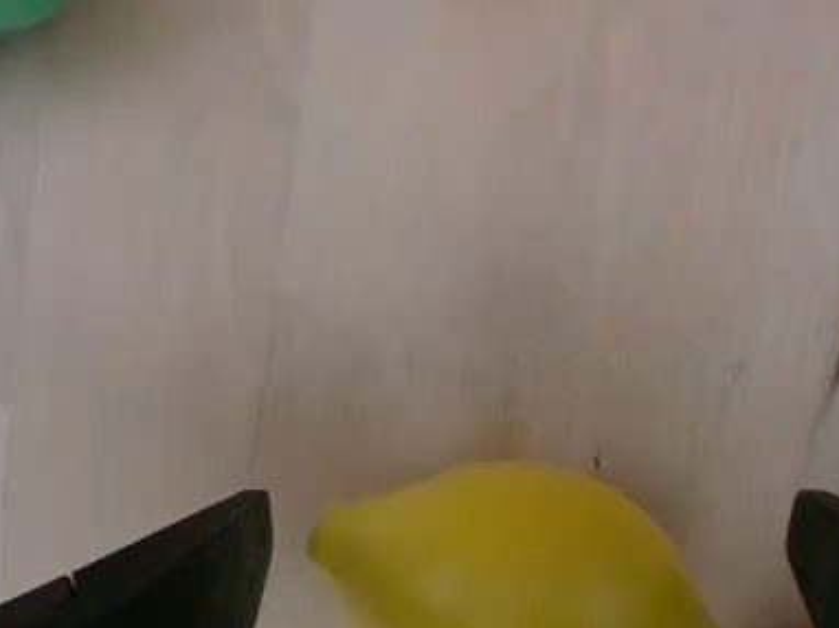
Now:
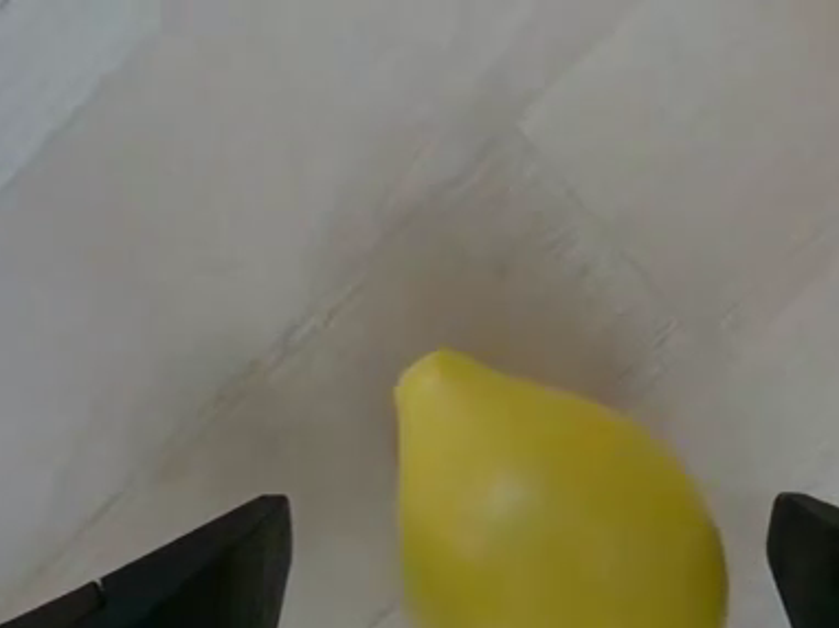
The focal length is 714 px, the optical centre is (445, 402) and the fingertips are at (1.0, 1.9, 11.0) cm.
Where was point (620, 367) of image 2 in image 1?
[500, 401]
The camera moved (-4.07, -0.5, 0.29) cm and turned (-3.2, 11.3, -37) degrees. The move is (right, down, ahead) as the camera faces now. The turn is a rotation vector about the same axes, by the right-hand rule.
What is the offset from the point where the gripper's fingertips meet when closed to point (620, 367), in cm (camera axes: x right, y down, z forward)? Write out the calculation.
In image 1: (500, 401)
Lens distortion: small
Corrected for the turn = (500, 401) rotated by (3.2, -11.3, 37) degrees = (370, 353)
Disparity in x = 370 - 620 = -250 px
Pixels from centre = 370 - 445 = -75 px
Depth = (focal length * move right - pixels from centre * move ahead) / disparity = (714 * (-4.07) - (-75) * 0.29) / (-250) = (-2905.98 - (-21.75)) / (-250) = -2884.23 / (-250) = 11.5 cm
Right of the camera = (x - centre x) * depth / focal length = (620 - 445) * 11.5 / 714 = 2.8 cm
Down from the camera = (y - centre y) * depth / focal length = (367 - 402) * 11.5 / 714 = -0.6 cm
Offset = (right, down, depth) - fingertips = (2.8, -0.6, 11.5) - (1.0, 1.9, 11.0) = (1.8, -2.5, 0.5) cm
Between the fingers? no
